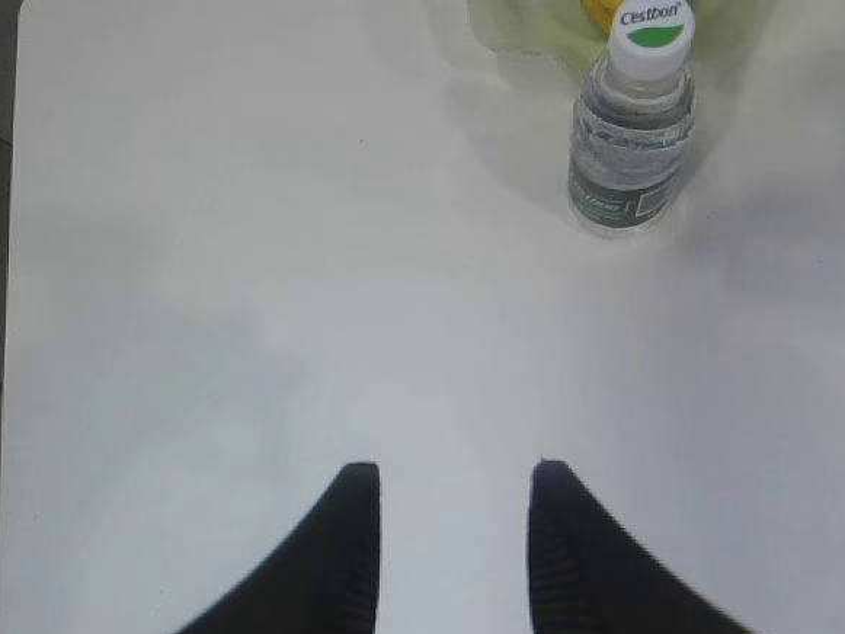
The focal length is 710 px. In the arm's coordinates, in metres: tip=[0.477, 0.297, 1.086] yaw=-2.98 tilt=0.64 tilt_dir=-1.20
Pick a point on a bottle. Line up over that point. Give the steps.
Bottle: pixel (634, 105)
Going straight down, the gripper lands at: (522, 515)
Offset right in the image ≈ 0.057 m
Offset up in the image ≈ 0.173 m
Image right, in the arm's axes = (cos(yaw), sin(yaw)) = (cos(-2.98), sin(-2.98)) = (-0.987, -0.161)
Image up, in the arm's axes = (-sin(yaw), cos(yaw)) = (0.161, -0.987)
Move = offset right × image right + offset up × image up = 0.057 × (-0.987, -0.161) + 0.173 × (0.161, -0.987) = (-0.028, -0.180) m
New position = tip + move = (0.477, 0.297) + (-0.028, -0.180) = (0.449, 0.117) m
Length of the move = √((-0.028)² + (-0.180)²) = 0.182 m
Lined up before the move (within 0.02 m)? 0.182 ≥ 0.02, so no
